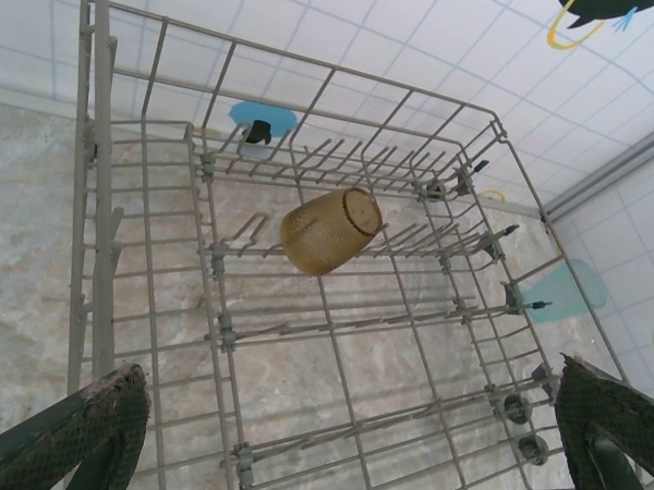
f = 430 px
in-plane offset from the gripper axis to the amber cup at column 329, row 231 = left: 1.8 centimeters, then down: 9.2 centimeters
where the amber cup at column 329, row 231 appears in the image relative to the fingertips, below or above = above
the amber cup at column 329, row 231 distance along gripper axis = 26.1 centimeters
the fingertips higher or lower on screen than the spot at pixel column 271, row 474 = higher
